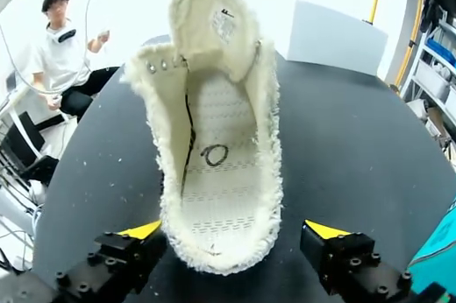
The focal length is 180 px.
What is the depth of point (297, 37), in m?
0.296
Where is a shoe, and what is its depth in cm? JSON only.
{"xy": [232, 139], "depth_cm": 16.9}
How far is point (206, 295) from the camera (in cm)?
9.4
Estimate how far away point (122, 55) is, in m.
1.014
